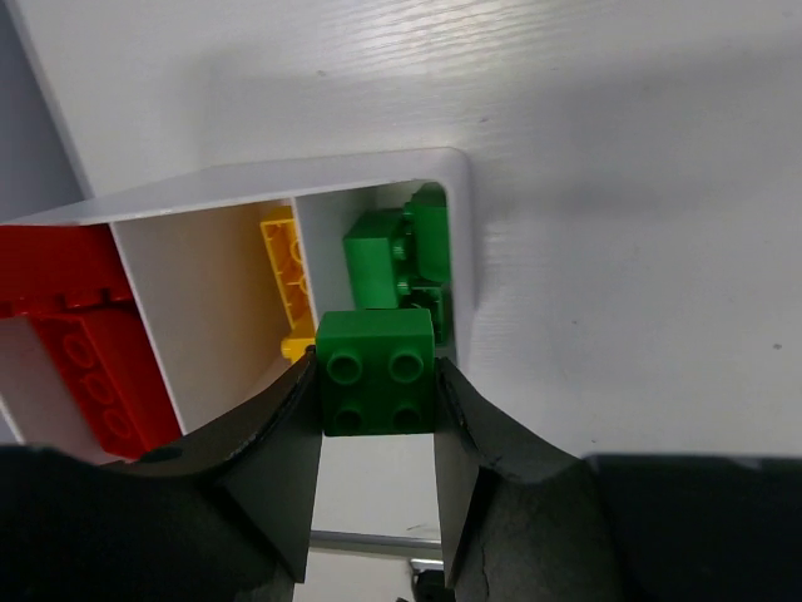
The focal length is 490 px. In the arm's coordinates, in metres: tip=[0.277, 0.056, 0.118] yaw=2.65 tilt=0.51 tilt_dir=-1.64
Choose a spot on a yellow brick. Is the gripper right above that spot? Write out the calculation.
Yellow brick: pixel (288, 282)
Where the gripper would land: (379, 362)
Error right in the picture ≈ -0.060 m
Error up in the picture ≈ -0.004 m
Picture right, in the arm's axes = (cos(yaw), sin(yaw)) = (cos(2.65), sin(2.65)) = (-0.882, 0.472)
Picture up, in the arm's axes = (-sin(yaw), cos(yaw)) = (-0.472, -0.882)
Move = error right × picture right + error up × picture up = -0.060 × (-0.882, 0.472) + (-0.004) × (-0.472, -0.882) = (0.055, -0.025) m
Target = tip + move = (0.277, 0.056) + (0.055, -0.025) = (0.332, 0.031) m
Distance to move = √(0.055² + (-0.025)²) = 0.060 m
Lined up (within 0.02 m)? 0.060 ≥ 0.02, so no
